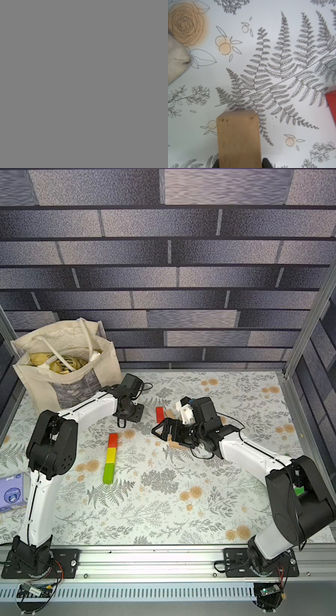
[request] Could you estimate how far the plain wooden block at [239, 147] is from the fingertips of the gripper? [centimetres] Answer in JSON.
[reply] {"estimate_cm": 2.2}
